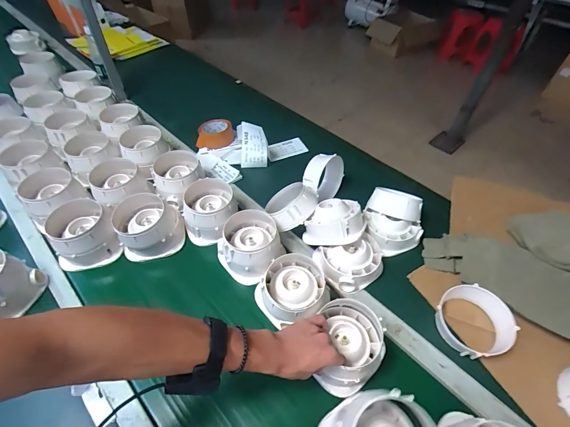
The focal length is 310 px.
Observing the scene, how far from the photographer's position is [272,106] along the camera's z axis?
3.887ft

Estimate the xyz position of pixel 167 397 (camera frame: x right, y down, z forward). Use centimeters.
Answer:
(-19.9, 31.3, 52.2)

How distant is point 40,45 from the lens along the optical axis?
1.239 m

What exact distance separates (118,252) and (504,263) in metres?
0.833

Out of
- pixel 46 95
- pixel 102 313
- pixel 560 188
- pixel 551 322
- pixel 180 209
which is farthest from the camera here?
pixel 560 188

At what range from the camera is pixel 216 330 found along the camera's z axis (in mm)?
388

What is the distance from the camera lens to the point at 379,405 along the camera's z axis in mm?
484

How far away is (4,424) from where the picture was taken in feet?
1.600

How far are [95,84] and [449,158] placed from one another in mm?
2083

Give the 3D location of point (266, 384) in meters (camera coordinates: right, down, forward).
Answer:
(-0.031, 0.296, 0.532)

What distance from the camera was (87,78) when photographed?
3.056 ft

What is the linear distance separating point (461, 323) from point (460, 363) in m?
0.079

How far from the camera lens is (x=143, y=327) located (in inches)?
12.95

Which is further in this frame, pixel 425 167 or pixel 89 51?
pixel 425 167

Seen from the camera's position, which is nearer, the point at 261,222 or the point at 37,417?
the point at 37,417

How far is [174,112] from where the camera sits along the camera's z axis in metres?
1.152

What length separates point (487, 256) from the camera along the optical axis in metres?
0.651

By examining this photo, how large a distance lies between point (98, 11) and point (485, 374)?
1731 millimetres

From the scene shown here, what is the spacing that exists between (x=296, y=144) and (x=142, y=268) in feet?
1.911

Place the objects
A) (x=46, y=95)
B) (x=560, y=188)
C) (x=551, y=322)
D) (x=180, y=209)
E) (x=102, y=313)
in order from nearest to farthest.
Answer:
(x=102, y=313), (x=551, y=322), (x=180, y=209), (x=46, y=95), (x=560, y=188)

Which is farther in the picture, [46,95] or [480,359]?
[46,95]

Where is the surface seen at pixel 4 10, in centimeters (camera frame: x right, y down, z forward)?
(-131.5, -95.1, 144.3)

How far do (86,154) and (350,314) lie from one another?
0.751 meters
